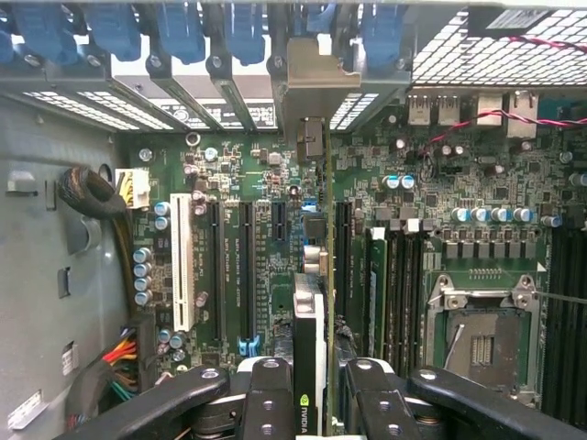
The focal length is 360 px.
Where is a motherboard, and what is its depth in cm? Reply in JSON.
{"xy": [445, 222], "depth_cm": 23.5}
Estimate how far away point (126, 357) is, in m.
0.209
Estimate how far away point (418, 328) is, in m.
0.238
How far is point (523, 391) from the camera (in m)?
0.244
